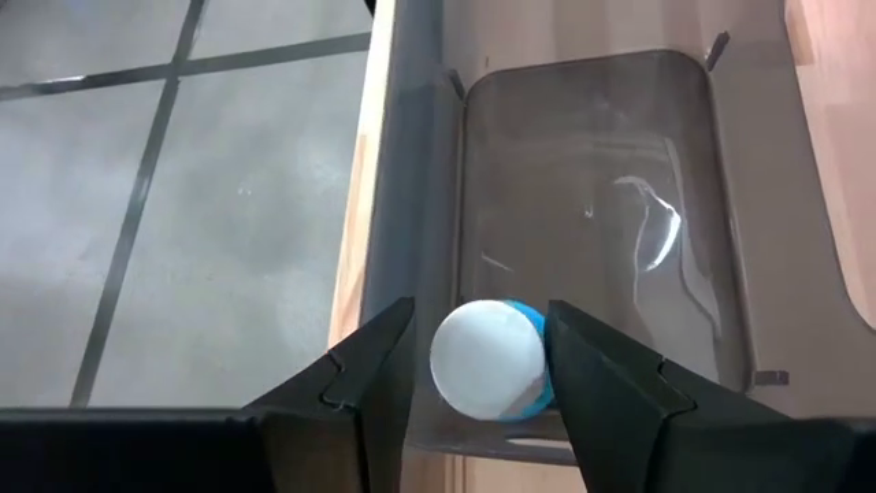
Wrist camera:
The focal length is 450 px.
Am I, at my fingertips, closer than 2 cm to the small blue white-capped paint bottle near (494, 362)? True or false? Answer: True.
